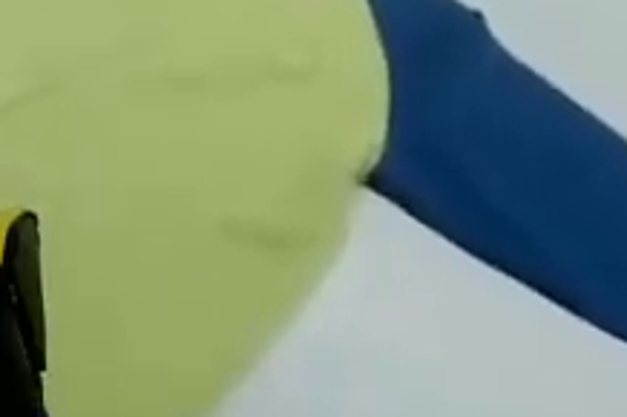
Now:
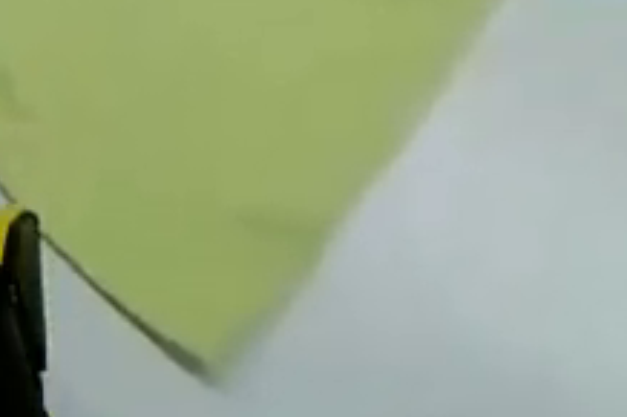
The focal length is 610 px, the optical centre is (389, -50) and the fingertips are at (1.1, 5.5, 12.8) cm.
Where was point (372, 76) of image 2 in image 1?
[216, 324]
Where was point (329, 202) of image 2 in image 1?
out of view
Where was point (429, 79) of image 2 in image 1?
[266, 332]
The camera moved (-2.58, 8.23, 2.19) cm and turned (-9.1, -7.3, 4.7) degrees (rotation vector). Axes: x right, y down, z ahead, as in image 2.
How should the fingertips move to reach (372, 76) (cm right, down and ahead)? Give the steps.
In image 1: (216, 324)
Lens distortion: too large to triangulate
Estimated depth ≈ 23.2 cm
Right of the camera = (x - centre x) × depth / focal length = (372 - 389) × 23.2 / 610 = -0.6 cm
Down from the camera = (y - centre y) × depth / focal length = (76 - (-50)) × 23.2 / 610 = 4.8 cm
From the fingertips = (right, down, depth) - fingertips = (-0.6, 4.8, 23.2) - (1.1, 5.5, 12.8) = (-1.7, -0.7, 10.4) cm
Between the fingers? no
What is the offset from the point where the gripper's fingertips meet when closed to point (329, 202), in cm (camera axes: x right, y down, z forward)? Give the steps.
In image 1: out of view, so can't triangulate
Estimated depth ≈ 19.3 cm
Right of the camera ≈ -2.0 cm
Down from the camera ≈ 8.5 cm
From the fingertips = (right, down, depth) - fingertips = (-2.0, 8.5, 19.3) - (1.1, 5.5, 12.8) = (-3.1, 3.0, 6.5) cm
Between the fingers? no
